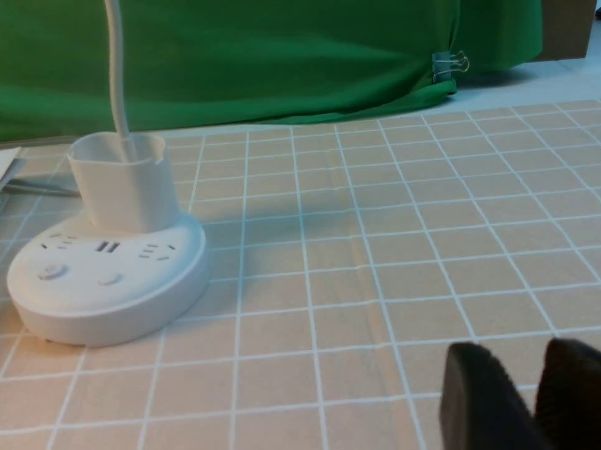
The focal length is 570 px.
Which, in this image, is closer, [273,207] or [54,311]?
[54,311]

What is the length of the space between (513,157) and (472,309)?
0.699ft

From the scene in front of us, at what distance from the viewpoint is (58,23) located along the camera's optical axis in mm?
550

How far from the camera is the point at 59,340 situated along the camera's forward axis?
1.128ft

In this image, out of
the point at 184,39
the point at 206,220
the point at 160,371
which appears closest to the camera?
the point at 160,371

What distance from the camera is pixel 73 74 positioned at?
0.577m

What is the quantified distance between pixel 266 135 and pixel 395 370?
13.22 inches

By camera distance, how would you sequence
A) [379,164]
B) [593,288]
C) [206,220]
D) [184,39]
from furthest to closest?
1. [184,39]
2. [379,164]
3. [206,220]
4. [593,288]

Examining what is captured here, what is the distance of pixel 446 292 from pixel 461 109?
0.993 ft

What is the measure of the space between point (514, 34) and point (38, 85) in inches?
19.98

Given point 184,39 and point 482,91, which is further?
point 482,91

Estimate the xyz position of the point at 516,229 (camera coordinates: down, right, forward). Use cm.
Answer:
(0.4, 16.0, 42.0)

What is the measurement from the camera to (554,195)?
455 millimetres

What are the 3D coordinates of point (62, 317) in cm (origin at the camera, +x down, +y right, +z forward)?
(5.4, -13.8, 33.2)

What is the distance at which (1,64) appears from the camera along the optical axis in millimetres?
569

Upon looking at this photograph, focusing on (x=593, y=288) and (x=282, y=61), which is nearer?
(x=593, y=288)

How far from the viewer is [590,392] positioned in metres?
0.091

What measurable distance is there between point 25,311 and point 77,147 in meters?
0.116

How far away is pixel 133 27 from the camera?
56.3 cm

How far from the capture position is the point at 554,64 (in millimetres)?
704

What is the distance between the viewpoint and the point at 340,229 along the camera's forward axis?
43.7 cm

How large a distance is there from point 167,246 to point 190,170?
6.64 inches

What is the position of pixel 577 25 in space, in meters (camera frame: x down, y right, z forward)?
(-0.238, 0.331, 0.683)
